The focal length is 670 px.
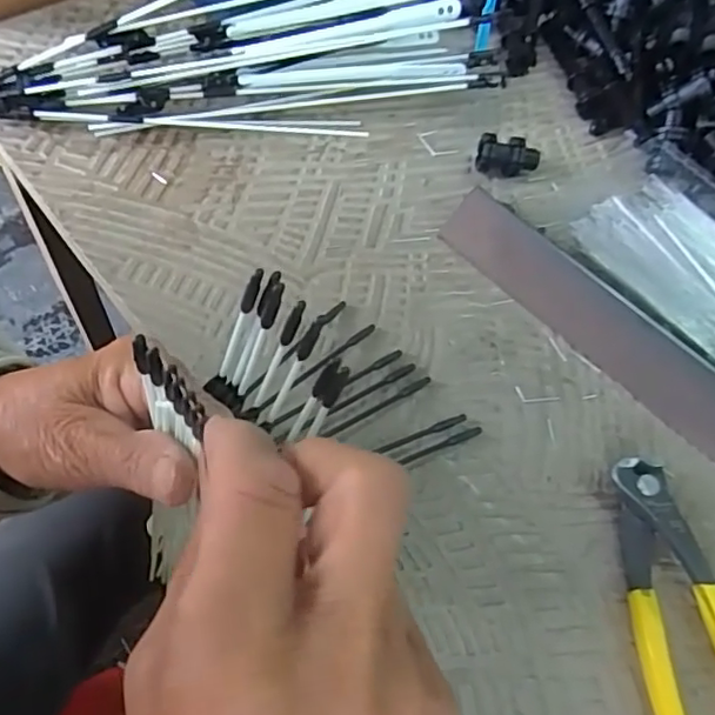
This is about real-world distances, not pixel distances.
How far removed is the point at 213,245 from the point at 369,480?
268 mm

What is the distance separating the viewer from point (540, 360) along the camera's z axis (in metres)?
0.37

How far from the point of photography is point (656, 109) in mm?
460

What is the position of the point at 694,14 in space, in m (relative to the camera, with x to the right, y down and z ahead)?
(0.219, -0.222, 0.458)

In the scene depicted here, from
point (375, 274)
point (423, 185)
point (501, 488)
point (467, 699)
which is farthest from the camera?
point (423, 185)

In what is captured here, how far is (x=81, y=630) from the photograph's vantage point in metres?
0.46

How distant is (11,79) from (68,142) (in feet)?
0.14

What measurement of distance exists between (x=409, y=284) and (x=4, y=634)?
0.36 meters

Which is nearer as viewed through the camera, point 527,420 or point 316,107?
point 527,420

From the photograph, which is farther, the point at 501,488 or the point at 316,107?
the point at 316,107

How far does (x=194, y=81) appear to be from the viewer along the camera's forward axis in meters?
0.41

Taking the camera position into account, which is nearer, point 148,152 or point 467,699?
point 467,699

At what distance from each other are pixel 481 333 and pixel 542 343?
0.113 ft

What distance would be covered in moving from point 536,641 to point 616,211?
0.27 metres

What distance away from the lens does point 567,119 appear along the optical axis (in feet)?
1.58

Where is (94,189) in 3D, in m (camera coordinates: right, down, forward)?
(-0.153, -0.097, 0.390)

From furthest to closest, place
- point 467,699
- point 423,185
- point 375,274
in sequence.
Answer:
1. point 423,185
2. point 375,274
3. point 467,699

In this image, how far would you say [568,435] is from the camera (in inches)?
13.73

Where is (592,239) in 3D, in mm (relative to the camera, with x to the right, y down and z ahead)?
(141, -71, 416)

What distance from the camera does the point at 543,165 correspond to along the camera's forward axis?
1.489ft

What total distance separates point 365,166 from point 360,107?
0.05 meters

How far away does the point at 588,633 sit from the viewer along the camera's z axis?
0.972 feet

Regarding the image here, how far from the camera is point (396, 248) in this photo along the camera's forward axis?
0.40 metres
